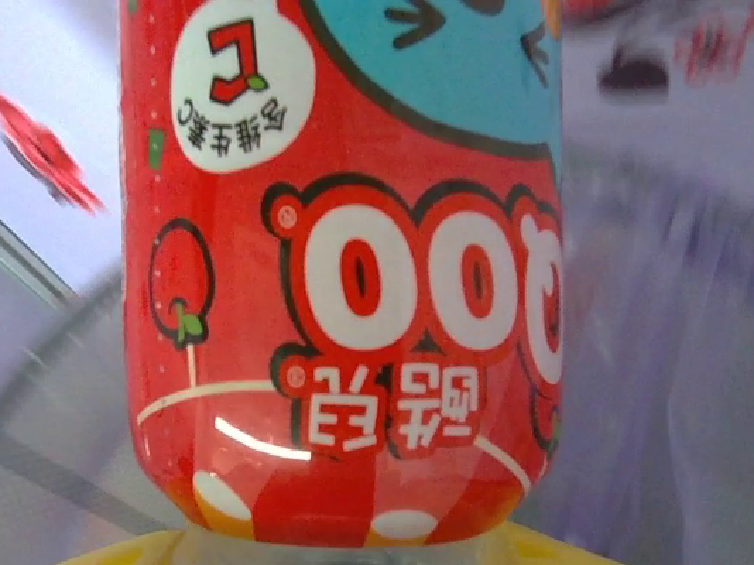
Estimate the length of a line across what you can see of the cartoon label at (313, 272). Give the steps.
True span ≈ 6.0 cm
Endpoints: (129, 275), (562, 270)
Span in pixels = √((562 - 129)² + (275 - 270)²) = 433 px
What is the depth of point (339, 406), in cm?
6.5
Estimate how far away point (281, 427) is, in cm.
6.5
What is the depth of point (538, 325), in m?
0.074
